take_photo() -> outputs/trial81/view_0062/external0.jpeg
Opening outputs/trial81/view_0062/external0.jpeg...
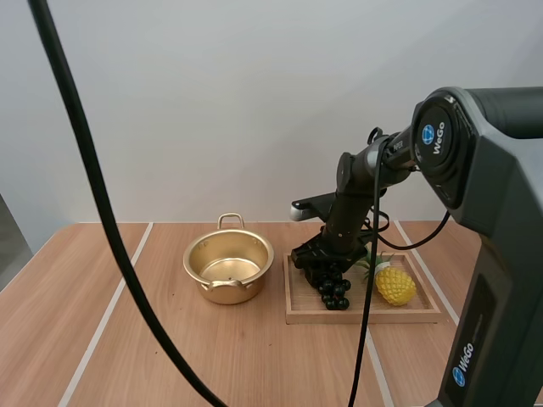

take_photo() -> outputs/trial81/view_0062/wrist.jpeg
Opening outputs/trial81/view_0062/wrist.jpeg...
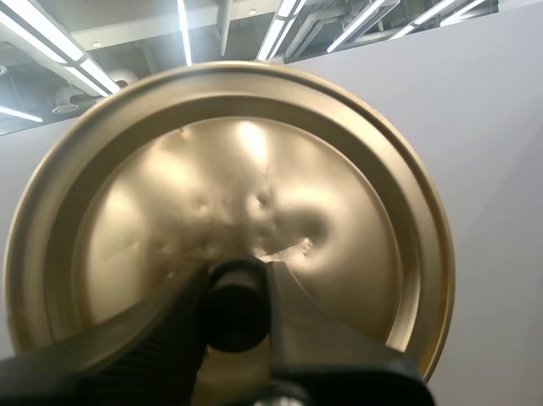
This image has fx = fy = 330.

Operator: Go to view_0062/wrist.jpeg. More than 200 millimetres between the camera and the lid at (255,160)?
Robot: nope
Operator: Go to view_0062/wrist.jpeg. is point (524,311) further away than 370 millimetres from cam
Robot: yep
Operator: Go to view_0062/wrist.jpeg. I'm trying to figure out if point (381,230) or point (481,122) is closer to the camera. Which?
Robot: point (381,230)
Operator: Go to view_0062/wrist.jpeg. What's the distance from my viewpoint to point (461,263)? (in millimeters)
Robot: 592 millimetres
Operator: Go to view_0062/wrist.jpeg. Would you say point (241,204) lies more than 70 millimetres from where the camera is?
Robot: yep
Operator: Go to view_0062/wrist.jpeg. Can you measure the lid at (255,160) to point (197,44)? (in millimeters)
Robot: 5095 millimetres
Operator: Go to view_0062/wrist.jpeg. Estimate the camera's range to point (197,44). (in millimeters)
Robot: 4608 millimetres
